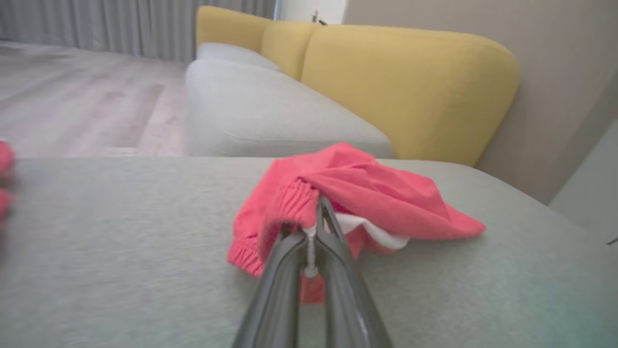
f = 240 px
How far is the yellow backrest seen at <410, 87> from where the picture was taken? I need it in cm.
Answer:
Depth: 75.9 centimeters.
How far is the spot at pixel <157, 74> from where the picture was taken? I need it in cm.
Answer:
Depth: 216.7 centimeters.
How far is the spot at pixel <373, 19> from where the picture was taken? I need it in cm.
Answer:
Depth: 137.6 centimeters.
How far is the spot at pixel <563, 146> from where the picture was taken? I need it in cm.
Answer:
Depth: 64.6 centimeters.
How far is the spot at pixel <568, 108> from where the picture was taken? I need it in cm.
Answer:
Depth: 63.0 centimeters.
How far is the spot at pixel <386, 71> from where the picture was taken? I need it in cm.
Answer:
Depth: 85.7 centimeters.
